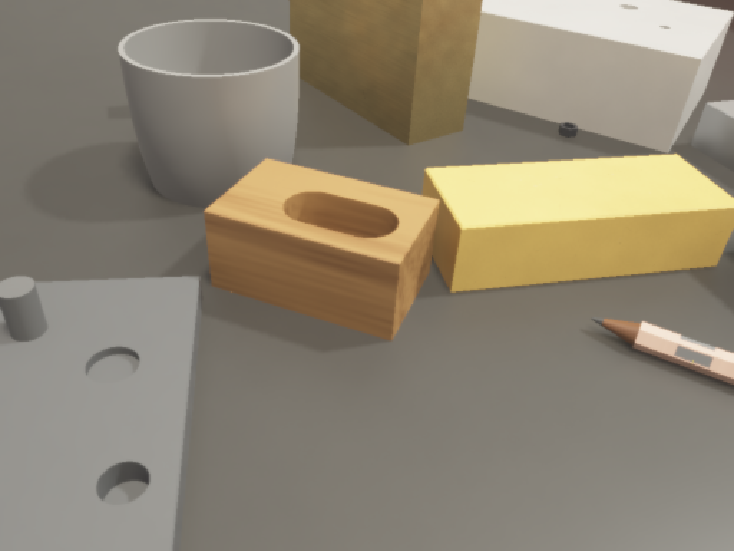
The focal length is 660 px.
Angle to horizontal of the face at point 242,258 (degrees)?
90

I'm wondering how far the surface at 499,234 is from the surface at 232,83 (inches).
4.7

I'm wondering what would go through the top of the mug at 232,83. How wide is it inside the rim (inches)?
2.8

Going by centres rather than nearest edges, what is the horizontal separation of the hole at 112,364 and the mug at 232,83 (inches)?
5.7

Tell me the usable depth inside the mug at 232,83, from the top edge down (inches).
2.4

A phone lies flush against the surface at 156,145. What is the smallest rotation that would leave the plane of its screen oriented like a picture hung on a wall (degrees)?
5

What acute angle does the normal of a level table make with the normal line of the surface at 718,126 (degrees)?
90

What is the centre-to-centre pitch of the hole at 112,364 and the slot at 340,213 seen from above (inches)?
3.5

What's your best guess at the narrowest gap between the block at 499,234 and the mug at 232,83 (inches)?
2.6

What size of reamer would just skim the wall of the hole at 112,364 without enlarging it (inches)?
0.6

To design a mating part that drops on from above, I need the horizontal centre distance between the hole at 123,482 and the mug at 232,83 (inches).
7.3

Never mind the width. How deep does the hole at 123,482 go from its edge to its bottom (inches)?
0.3

